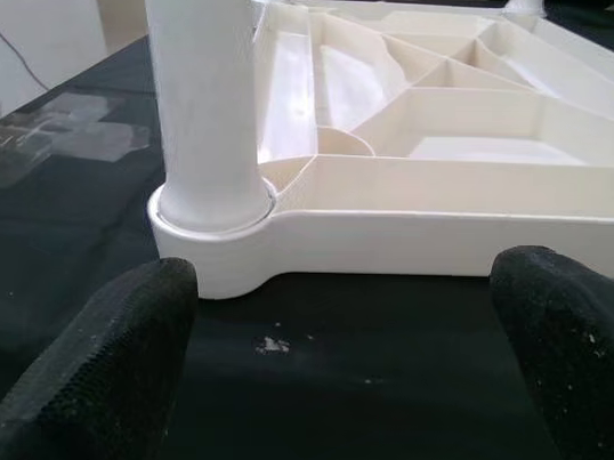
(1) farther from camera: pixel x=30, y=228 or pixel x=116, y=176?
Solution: pixel x=116, y=176
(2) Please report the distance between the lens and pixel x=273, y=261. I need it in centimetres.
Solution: 19.2
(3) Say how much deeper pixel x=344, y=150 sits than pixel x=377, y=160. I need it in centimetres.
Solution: 3.2
